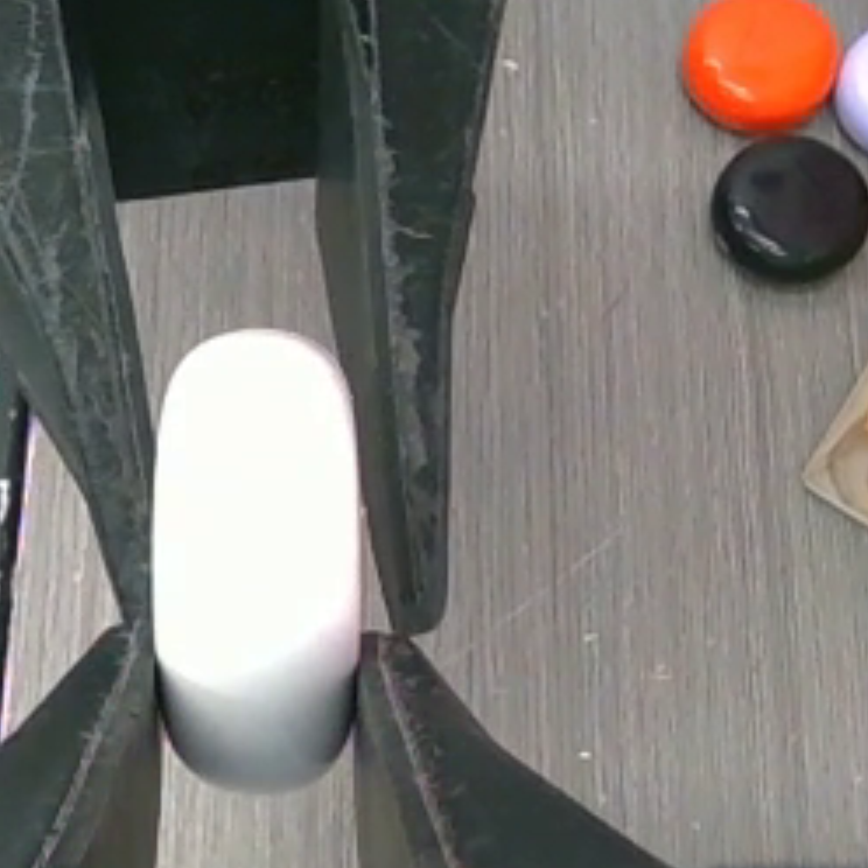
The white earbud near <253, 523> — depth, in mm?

128 mm

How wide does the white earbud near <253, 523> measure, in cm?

1.9 cm

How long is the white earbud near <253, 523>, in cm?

4.6 cm

